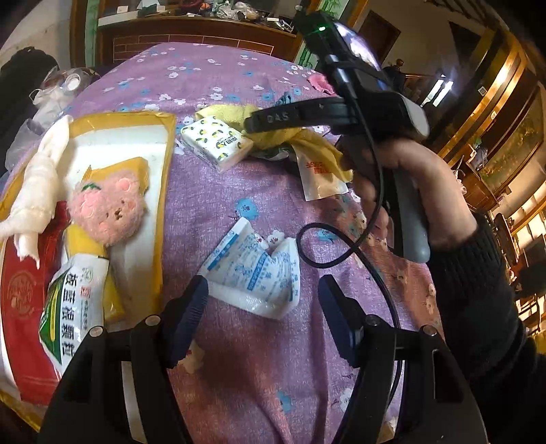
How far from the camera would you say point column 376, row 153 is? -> Around 11.9 cm.
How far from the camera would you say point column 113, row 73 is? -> Around 27.2 cm.
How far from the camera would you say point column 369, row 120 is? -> Around 10.6 cm.
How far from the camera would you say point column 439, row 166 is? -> Around 9.5 cm.
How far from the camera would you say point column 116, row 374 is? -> Around 5.1 cm.
